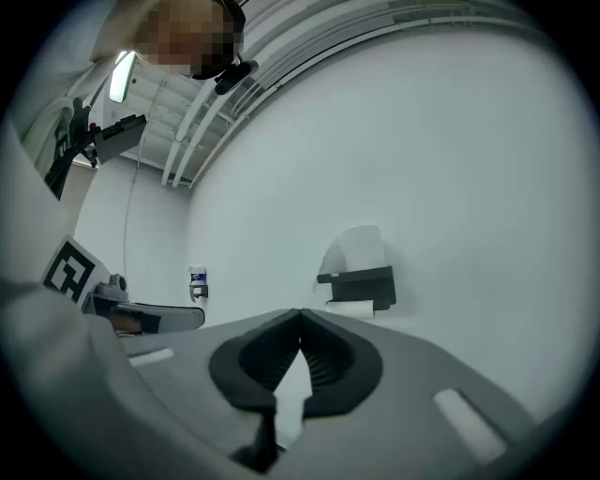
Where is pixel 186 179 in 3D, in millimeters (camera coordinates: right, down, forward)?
(-2052, -1054, 2017)

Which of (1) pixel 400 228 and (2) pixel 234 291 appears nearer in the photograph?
(1) pixel 400 228

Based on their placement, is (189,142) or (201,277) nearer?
(201,277)

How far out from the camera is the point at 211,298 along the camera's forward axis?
0.833 metres

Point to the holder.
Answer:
(361,278)

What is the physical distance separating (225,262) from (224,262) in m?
0.017

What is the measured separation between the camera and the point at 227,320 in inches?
26.46

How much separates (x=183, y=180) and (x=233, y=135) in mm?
1446

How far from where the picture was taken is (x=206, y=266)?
962mm

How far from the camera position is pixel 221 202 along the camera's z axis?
39.62 inches

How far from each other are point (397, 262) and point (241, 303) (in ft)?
2.168

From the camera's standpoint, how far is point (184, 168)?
1.650 metres

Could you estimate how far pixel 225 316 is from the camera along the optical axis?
0.689m

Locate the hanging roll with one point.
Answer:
(352, 307)

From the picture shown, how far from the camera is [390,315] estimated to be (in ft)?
0.924

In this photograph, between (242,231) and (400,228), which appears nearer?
(400,228)

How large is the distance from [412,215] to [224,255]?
916 mm

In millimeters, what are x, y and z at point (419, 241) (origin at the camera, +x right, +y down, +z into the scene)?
(282, 7, 279)

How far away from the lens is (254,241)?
2.105 ft
